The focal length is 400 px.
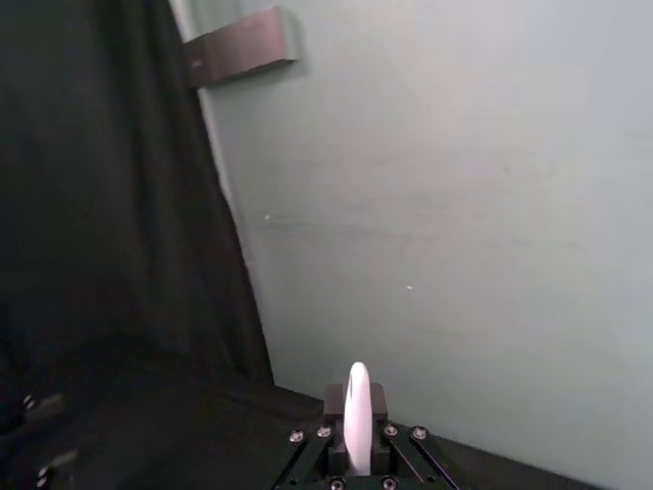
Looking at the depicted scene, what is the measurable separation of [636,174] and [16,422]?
2.599 feet

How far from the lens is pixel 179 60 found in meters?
0.838

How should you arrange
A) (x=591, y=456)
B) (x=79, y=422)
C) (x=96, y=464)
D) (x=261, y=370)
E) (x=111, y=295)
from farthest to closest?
(x=261, y=370) → (x=111, y=295) → (x=591, y=456) → (x=79, y=422) → (x=96, y=464)

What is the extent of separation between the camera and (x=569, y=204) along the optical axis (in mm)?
586

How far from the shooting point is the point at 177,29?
32.60 inches

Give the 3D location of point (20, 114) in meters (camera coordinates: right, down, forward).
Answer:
(-0.551, -0.236, 0.718)

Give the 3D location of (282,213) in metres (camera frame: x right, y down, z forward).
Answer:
(-0.097, -0.070, 0.890)

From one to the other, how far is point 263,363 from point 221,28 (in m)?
0.790

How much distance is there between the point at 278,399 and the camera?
558mm

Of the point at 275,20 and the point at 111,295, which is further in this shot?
the point at 111,295

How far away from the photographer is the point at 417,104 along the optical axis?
2.138 feet

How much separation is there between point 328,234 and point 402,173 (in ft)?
0.698

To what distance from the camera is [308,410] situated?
1.718 feet

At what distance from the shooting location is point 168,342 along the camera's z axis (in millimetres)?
959

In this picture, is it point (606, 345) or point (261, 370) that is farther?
point (261, 370)

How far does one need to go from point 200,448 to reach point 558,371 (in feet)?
1.907

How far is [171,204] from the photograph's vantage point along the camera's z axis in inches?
35.55

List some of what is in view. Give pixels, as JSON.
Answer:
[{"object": "spoon", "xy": [356, 417]}]
